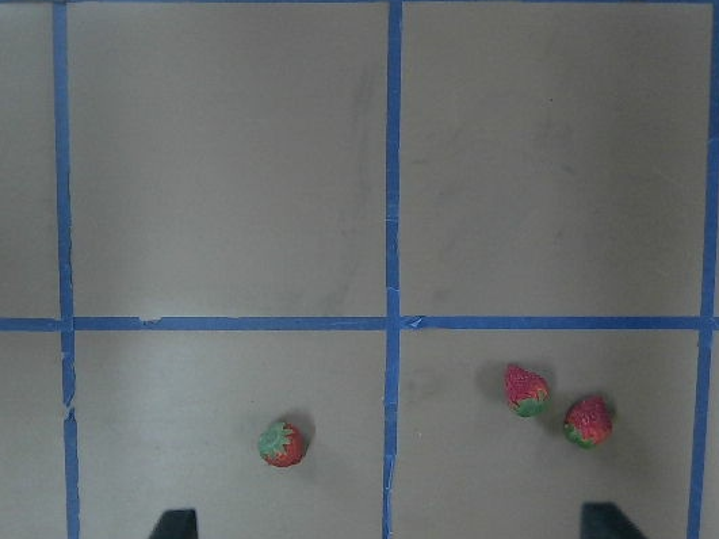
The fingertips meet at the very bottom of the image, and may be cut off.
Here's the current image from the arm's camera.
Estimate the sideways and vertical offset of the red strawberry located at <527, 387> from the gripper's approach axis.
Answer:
right by 12 centimetres, down by 4 centimetres
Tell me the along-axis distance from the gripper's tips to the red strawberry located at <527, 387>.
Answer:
28 centimetres
